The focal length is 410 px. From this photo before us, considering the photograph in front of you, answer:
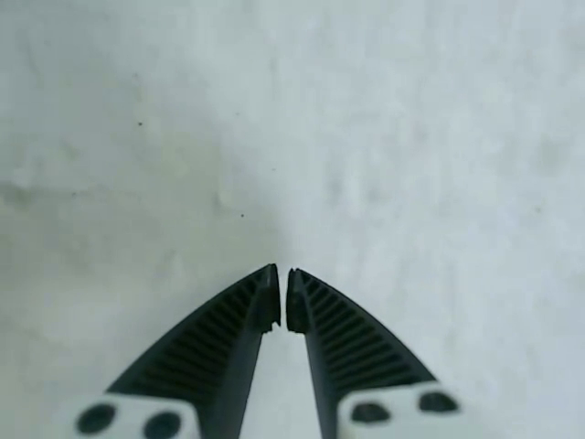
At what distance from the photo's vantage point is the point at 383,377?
0.086m

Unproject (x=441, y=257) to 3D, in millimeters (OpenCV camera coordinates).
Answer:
(50, 14, 135)

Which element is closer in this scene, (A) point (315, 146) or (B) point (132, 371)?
(B) point (132, 371)

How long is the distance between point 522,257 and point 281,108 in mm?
92

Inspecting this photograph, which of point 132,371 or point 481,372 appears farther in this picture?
point 481,372

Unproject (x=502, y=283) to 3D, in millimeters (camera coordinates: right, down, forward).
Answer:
(71, 23, 138)

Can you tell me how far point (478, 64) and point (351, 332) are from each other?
0.087 metres

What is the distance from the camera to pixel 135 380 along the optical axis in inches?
3.31

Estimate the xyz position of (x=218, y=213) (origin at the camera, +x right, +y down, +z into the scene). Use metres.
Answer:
(-0.021, 0.000, 0.128)

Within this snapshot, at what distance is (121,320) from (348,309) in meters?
0.075

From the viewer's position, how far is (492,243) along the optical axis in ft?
0.443

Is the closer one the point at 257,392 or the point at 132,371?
the point at 132,371

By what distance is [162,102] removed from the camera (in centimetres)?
12.1

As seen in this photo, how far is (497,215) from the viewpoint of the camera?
13.3 cm

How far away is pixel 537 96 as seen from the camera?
126mm

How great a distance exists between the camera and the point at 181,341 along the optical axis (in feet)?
0.312

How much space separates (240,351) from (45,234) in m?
0.075

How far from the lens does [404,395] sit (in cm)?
7.8

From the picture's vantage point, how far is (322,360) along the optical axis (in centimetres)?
9.1

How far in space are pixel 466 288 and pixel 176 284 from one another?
0.095 meters

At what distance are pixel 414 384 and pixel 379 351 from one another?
0.011m
